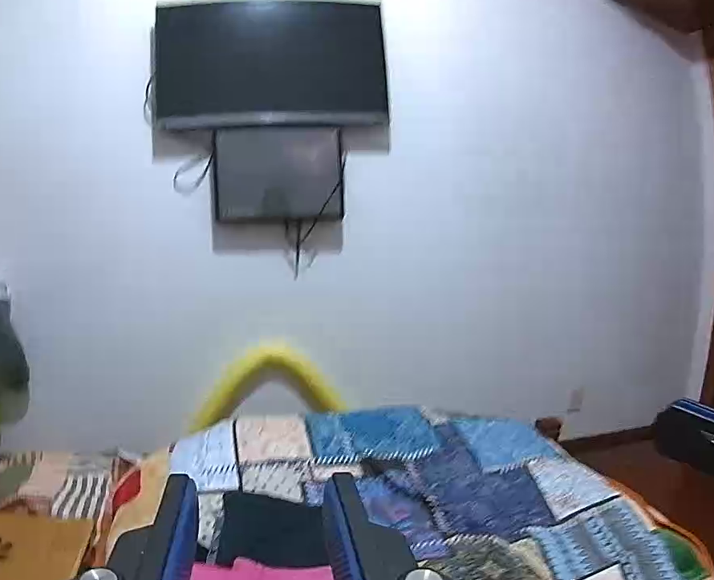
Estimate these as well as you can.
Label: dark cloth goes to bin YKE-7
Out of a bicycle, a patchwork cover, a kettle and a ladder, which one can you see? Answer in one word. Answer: Cover
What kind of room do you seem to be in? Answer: A bedroom
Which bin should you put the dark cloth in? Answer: Bin YKE-7
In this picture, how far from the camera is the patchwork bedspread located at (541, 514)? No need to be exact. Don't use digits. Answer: Two feet
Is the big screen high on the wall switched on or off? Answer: The big screen appears to be switched off.
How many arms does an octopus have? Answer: Eight arms
